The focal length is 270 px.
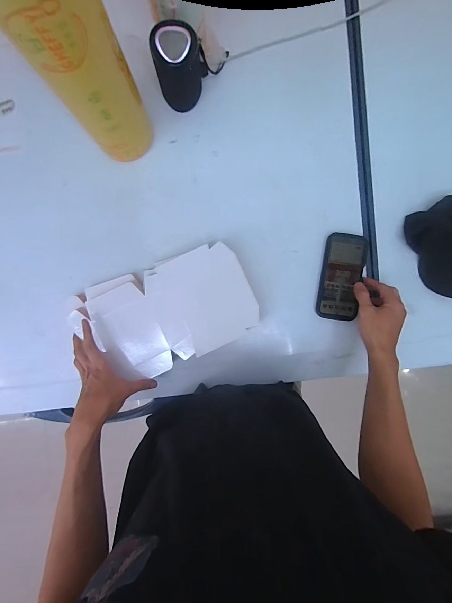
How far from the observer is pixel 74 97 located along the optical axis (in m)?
0.352

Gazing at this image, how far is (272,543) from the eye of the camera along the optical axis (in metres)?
0.387

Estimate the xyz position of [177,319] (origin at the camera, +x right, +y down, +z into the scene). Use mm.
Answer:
(-90, 34, 498)

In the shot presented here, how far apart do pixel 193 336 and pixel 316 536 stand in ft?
1.145

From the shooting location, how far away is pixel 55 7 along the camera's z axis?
24.5cm

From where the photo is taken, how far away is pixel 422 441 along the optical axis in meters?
1.874

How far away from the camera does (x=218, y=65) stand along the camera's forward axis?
51.3cm

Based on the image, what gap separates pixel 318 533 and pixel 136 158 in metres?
0.684

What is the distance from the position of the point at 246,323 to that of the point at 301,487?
274 millimetres

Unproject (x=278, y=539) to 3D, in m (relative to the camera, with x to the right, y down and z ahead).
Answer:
(0.076, 0.345, 0.390)

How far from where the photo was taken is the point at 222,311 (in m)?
0.500

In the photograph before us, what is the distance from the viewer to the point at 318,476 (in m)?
0.418

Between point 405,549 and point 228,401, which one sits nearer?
point 405,549

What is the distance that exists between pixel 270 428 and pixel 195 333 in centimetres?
21.2

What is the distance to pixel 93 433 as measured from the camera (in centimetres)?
39.9

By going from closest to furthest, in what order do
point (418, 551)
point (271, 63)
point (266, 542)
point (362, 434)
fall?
1. point (418, 551)
2. point (266, 542)
3. point (362, 434)
4. point (271, 63)

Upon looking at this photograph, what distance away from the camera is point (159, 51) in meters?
0.415

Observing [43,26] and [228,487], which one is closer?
[43,26]

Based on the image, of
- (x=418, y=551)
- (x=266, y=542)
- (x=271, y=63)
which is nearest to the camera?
(x=418, y=551)

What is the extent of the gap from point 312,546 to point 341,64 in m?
0.825

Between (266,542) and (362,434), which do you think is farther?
(362,434)

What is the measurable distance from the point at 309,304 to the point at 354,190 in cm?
24.1

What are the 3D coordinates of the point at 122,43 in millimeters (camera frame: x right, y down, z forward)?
(-173, -431, 450)
